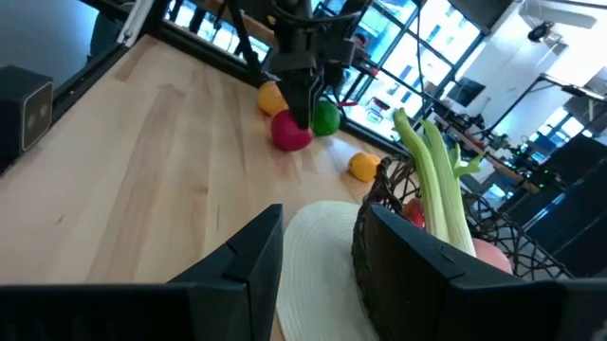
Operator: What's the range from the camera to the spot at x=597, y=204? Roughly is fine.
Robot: 347 centimetres
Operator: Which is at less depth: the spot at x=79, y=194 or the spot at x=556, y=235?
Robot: The spot at x=79, y=194
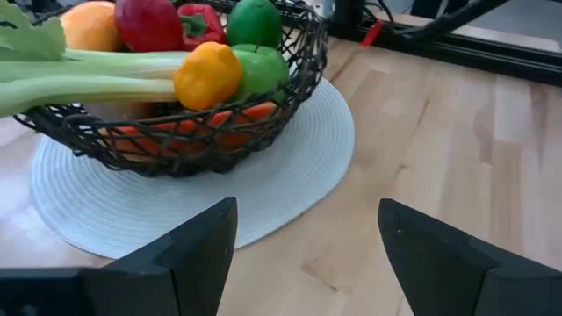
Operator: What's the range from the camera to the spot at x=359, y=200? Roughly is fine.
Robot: 26 centimetres
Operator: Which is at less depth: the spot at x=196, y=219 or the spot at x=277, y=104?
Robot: The spot at x=196, y=219
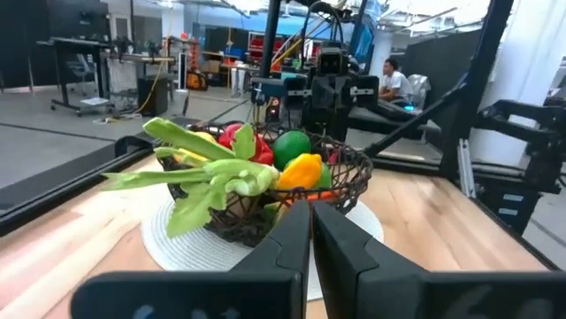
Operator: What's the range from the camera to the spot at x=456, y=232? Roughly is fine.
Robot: 51 centimetres
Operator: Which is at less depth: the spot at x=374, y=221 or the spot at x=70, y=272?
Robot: The spot at x=70, y=272
